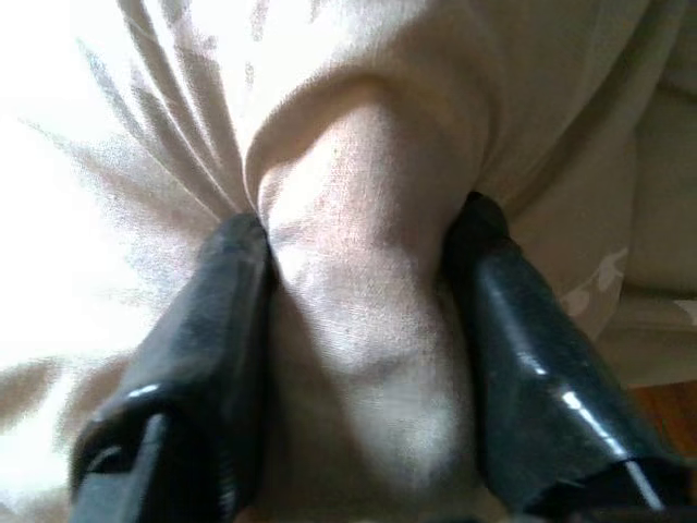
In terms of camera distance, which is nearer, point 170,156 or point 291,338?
point 291,338

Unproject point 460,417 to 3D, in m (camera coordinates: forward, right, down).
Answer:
(0.062, 0.017, 0.023)

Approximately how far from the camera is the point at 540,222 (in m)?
0.114

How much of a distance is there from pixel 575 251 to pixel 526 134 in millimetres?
53

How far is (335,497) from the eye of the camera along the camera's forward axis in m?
0.061

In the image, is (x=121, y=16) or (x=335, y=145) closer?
(x=335, y=145)

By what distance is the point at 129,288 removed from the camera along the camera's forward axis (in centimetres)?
9.7

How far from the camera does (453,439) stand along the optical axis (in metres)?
0.061

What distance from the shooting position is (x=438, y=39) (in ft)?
0.216

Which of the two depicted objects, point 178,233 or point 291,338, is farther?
point 178,233

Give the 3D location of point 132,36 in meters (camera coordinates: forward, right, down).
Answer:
(0.089, -0.043, -0.046)

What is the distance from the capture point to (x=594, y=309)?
5.64 inches

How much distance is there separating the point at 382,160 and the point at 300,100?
16 mm

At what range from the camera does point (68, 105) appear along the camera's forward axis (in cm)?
10.1

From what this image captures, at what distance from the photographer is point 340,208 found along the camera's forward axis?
6.7 cm

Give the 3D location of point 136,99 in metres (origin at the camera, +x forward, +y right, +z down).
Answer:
(0.093, -0.044, -0.034)

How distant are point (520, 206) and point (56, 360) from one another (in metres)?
0.113

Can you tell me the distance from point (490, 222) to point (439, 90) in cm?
2.5

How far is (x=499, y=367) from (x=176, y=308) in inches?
1.80

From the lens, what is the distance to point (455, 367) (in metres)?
0.064
